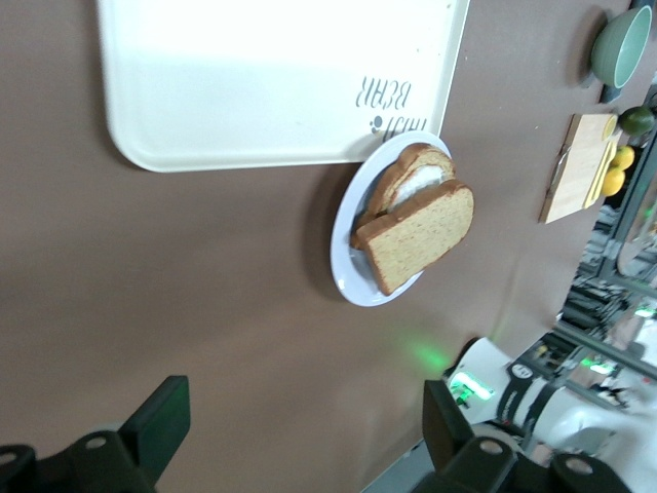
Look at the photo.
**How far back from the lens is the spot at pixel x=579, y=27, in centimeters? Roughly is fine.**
68 centimeters

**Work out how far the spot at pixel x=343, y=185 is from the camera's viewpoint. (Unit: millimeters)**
436 millimeters

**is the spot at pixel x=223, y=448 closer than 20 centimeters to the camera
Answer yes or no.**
no

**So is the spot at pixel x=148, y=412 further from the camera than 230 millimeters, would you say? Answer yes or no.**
no

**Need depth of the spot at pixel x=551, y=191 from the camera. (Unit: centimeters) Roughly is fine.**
87 centimeters

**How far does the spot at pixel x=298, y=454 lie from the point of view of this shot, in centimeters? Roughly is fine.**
57 centimeters

